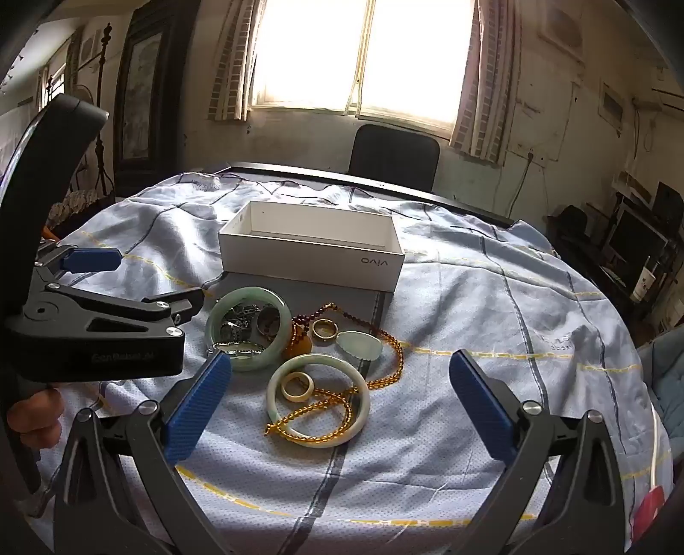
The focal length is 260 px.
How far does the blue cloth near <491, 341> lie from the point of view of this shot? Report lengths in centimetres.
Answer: Roughly 21.7 centimetres
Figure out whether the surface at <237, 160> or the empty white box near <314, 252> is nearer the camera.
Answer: The empty white box near <314, 252>
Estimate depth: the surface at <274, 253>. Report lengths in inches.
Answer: Roughly 9.8 inches
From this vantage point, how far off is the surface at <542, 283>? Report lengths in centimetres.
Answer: Roughly 30.3 centimetres
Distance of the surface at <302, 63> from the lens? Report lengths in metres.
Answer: Roughly 1.043 metres
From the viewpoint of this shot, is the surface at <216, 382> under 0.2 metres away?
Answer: Yes
